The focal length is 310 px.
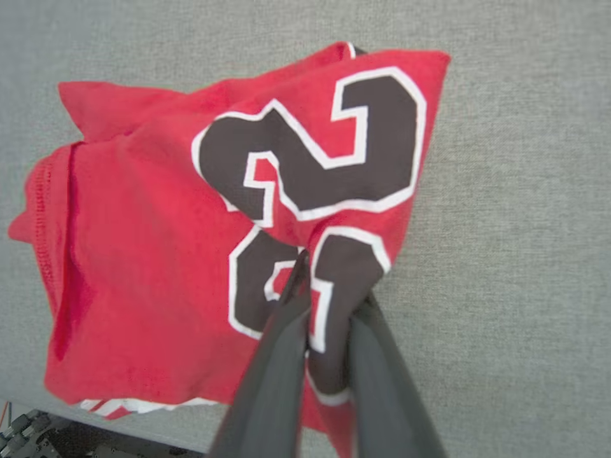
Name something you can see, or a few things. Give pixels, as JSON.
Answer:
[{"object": "garment", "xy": [163, 241]}]

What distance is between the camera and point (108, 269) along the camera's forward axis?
160mm

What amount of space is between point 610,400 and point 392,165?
15.1cm

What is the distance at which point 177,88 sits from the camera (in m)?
0.19

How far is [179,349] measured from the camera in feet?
0.47

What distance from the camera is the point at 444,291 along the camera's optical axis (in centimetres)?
14.5

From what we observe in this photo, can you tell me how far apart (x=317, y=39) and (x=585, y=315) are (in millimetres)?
190

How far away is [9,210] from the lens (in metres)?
0.22

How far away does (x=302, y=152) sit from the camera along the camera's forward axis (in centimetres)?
8.5

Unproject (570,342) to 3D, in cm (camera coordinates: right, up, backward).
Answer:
(11.6, -5.0, -13.0)

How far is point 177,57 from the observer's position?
19.6cm

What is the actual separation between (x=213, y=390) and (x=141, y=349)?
0.04 metres

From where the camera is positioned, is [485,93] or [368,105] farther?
[485,93]

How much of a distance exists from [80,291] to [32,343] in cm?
9.1

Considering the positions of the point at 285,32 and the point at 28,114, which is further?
the point at 28,114

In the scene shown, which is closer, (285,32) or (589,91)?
(589,91)

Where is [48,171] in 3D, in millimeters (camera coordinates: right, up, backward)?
(-143, 32, -173)

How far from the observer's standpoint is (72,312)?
0.18m
